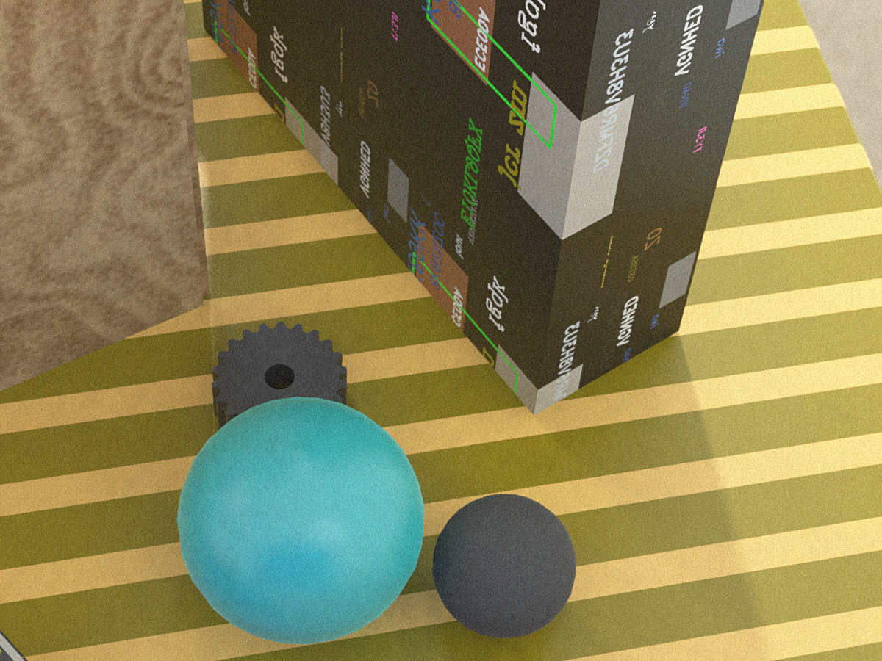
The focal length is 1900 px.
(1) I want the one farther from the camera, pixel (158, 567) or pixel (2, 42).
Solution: Pixel (158, 567).
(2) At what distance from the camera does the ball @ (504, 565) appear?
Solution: 505 millimeters.
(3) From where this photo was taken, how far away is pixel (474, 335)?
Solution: 587 millimeters.
